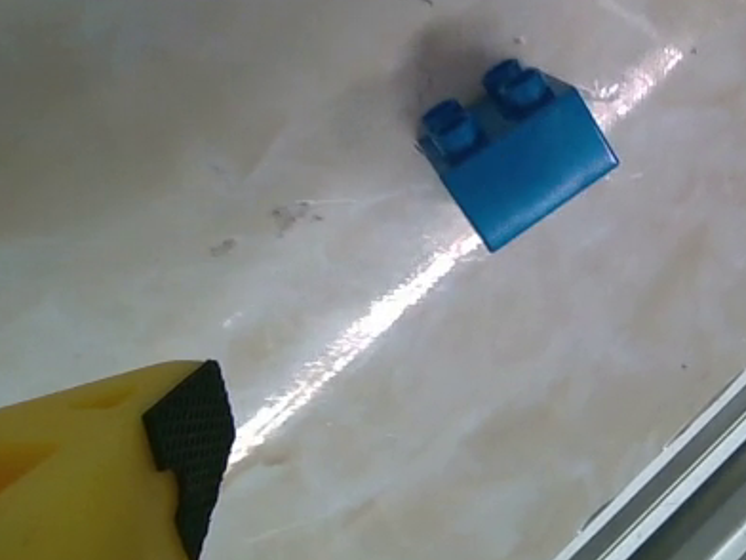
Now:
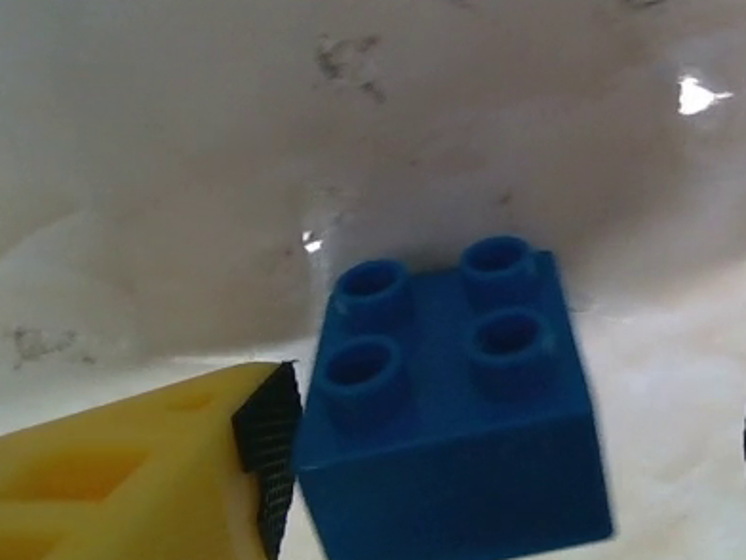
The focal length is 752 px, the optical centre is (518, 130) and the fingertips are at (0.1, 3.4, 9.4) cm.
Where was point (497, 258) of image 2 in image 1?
[507, 79]
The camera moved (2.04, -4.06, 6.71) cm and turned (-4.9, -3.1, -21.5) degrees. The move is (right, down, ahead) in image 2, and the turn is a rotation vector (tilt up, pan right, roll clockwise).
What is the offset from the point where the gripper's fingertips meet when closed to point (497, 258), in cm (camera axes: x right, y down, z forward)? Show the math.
In image 1: (507, 79)
Lens distortion: small
Without the rotation = (507, 79) rotated by (4.9, 3.1, 21.5) degrees = (579, 22)
Shift in y = 22 - 258 = -236 px
Pixels from centre = 22 - 130 = -108 px
Depth = (focal length * move down - pixels from centre * move ahead) / shift = (752 * (-4.06) - (-108) * 6.71) / (-236) = (-3053.12 - (-724.68)) / (-236) = -2328.44 / (-236) = 9.9 cm
Right of the camera = (x - centre x) * depth / focal length = (497 - 518) * 9.9 / 752 = -0.3 cm
Down from the camera = (y - centre y) * depth / focal length = (258 - 130) * 9.9 / 752 = 1.7 cm
From the fingertips = (right, down, depth) - fingertips = (-0.3, 1.7, 9.9) - (0.1, 3.4, 9.4) = (-0.4, -1.7, 0.5) cm
Is that point where the fingertips would close? maybe
